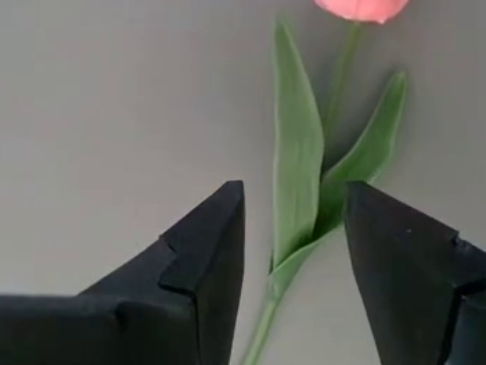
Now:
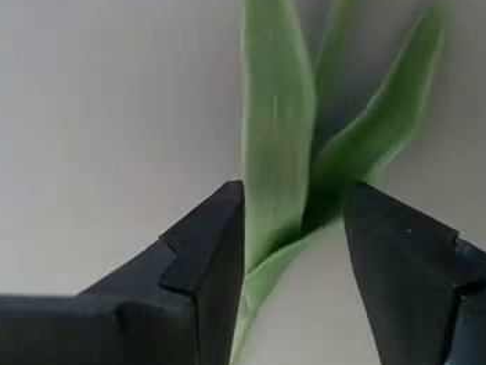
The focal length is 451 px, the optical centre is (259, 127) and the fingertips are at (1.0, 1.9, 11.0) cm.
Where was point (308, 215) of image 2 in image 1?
[318, 224]
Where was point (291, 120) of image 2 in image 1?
[307, 155]
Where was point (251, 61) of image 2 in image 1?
[280, 117]
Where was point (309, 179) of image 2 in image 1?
[319, 197]
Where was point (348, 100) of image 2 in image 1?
[341, 143]
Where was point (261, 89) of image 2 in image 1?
[286, 135]
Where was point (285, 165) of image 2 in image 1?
[303, 186]
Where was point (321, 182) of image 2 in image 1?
[327, 200]
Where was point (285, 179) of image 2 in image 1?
[303, 197]
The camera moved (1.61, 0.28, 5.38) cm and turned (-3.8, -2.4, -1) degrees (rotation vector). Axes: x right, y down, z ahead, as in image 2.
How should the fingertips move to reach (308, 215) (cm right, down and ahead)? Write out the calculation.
In image 1: (318, 224)
Lens distortion: small
Corrected for the turn = (318, 224) rotated by (3.8, 2.4, 1) degrees = (335, 195)
Shift in x = 335 - 308 = 27 px
Pixels from centre = 335 - 259 = 76 px
Depth = (focal length * move right - pixels from centre * move ahead) / shift = (451 * 1.61 - 76 * 5.38) / 27 = (726.11 - 408.88) / 27 = 317.23 / 27 = 11.7 cm
Right of the camera = (x - centre x) * depth / focal length = (308 - 259) * 11.7 / 451 = 1.3 cm
Down from the camera = (y - centre y) * depth / focal length = (215 - 127) * 11.7 / 451 = 2.3 cm
Offset = (right, down, depth) - fingertips = (1.3, 2.3, 11.7) - (1.0, 1.9, 11.0) = (0.3, 0.4, 0.7) cm
If I closed now, would that point be between the fingertips? maybe
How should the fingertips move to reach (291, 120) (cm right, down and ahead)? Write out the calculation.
In image 1: (307, 155)
Lens distortion: small
Corrected for the turn = (307, 155) rotated by (3.8, 2.4, 1) degrees = (326, 126)
Shift in x = 326 - 291 = 35 px
Pixels from centre = 326 - 259 = 67 px
Depth = (focal length * move right - pixels from centre * move ahead) / shift = (451 * 1.61 - 67 * 5.38) / 35 = (726.11 - 360.46) / 35 = 365.65 / 35 = 10.4 cm
Right of the camera = (x - centre x) * depth / focal length = (291 - 259) * 10.4 / 451 = 0.7 cm
Down from the camera = (y - centre y) * depth / focal length = (120 - 127) * 10.4 / 451 = -0.2 cm
Offset = (right, down, depth) - fingertips = (0.7, -0.2, 10.4) - (1.0, 1.9, 11.0) = (-0.3, -2.1, -0.6) cm
If I closed now, would that point be between the fingertips? no
